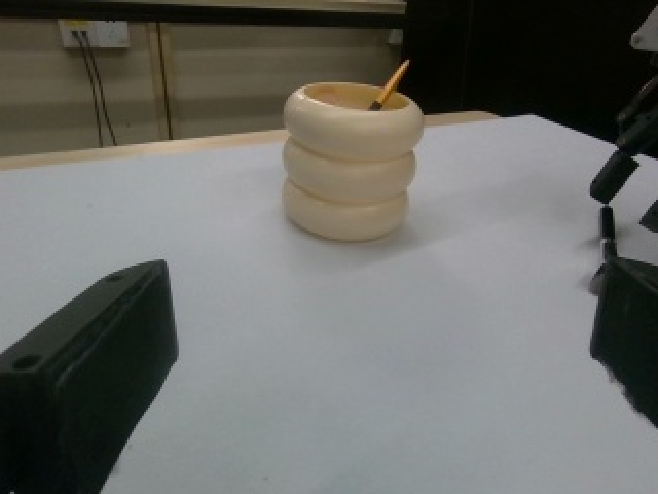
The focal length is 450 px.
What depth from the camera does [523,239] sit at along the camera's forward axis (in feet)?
1.190

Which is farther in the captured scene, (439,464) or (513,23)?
(513,23)

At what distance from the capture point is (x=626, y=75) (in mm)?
1029

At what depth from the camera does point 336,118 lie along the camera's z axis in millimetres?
290

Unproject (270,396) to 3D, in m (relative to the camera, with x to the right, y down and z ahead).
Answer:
(-0.028, 0.071, 0.214)

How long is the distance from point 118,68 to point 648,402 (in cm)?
153.8

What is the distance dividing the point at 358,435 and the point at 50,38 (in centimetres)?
140.5

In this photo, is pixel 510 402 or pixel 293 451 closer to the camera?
pixel 293 451

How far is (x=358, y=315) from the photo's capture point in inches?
10.56

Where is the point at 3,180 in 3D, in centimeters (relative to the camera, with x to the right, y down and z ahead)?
(-27.4, -5.6, 37.9)

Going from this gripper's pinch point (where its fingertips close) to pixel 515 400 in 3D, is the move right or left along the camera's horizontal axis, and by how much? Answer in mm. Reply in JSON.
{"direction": "right", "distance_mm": 82}

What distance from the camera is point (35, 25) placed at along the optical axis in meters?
1.165

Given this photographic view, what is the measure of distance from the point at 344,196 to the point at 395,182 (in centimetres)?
3.9

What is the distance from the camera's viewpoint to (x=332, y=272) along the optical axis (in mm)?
303

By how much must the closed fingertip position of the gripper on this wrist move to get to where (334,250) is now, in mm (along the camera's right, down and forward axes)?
(-9, -5, 214)

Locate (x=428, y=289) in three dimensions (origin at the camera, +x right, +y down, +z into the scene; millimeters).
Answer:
(66, 28, 296)

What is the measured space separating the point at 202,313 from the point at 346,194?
0.125m

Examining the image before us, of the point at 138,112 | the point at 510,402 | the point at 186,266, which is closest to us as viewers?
the point at 510,402

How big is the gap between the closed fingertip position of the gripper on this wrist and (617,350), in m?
0.054

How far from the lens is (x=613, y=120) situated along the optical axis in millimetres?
1084

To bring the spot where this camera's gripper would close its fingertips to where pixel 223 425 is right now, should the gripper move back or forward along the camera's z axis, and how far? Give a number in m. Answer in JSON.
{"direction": "forward", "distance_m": 0.086}

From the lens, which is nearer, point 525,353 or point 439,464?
point 439,464

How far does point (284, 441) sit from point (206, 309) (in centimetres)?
9.9

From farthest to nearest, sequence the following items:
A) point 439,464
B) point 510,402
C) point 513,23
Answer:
point 513,23
point 510,402
point 439,464

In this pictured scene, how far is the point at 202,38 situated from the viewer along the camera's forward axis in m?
1.437

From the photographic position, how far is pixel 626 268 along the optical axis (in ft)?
0.256

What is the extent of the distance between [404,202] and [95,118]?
51.67 inches
